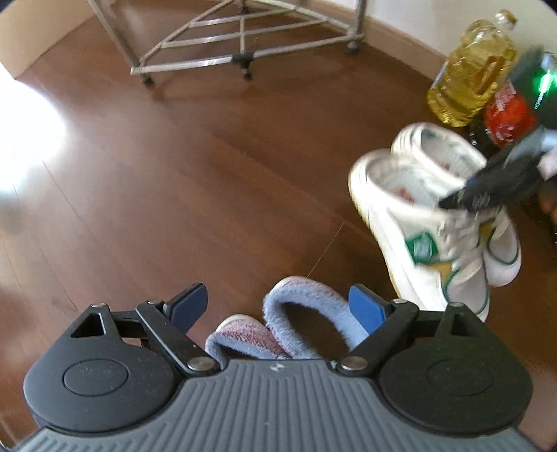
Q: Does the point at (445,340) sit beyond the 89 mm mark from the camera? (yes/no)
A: No.
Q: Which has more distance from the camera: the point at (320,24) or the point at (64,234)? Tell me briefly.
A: the point at (320,24)
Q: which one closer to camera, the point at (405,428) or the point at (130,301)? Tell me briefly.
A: That would be the point at (405,428).
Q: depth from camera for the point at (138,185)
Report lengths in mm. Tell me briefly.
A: Estimated at 400 mm.
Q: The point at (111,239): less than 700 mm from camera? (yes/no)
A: Yes.
